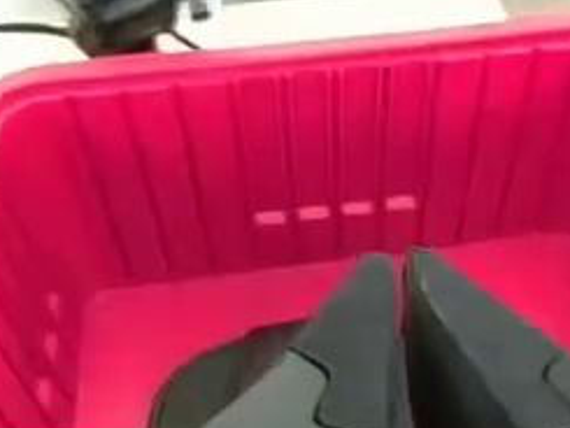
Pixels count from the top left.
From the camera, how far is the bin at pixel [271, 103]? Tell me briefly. I'd say 461 mm.
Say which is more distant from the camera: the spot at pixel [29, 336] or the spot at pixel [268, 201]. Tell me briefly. My answer is the spot at pixel [268, 201].
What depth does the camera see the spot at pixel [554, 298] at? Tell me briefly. That's 542 mm.
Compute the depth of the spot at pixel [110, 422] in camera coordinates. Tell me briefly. It's 512 mm away.
